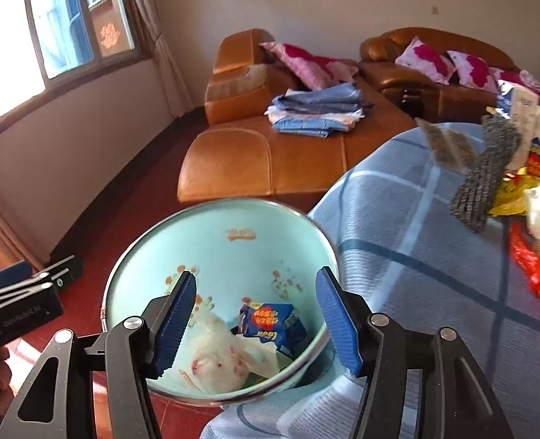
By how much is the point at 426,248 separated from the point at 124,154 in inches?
81.18

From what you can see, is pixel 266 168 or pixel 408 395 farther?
pixel 266 168

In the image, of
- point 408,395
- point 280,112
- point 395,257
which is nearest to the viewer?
point 408,395

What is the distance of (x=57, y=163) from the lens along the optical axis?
42.41 inches

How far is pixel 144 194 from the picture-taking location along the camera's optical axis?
60.02 inches

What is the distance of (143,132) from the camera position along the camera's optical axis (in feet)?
6.28

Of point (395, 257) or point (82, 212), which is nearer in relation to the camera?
point (395, 257)

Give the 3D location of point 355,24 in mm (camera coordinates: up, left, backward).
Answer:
(1891, -889, -1810)

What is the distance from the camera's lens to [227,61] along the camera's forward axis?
1.21 m

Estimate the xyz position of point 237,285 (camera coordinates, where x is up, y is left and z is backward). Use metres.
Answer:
(-0.098, 0.047, -0.363)

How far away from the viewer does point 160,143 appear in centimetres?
209.4

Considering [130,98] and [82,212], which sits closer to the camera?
[82,212]

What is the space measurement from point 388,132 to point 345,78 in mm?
956

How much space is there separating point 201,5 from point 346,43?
4.988 feet

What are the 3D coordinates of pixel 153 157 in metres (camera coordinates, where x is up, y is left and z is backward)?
(0.544, 1.014, -1.983)

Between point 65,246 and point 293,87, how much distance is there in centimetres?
163.1

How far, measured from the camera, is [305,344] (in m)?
0.31

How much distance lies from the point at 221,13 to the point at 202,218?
8.559 ft

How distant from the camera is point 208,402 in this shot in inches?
4.96

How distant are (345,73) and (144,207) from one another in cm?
164.9

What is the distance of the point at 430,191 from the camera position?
227 millimetres

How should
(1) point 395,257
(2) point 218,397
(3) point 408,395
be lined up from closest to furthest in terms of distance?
(3) point 408,395 < (2) point 218,397 < (1) point 395,257

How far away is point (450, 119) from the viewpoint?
4.599 feet
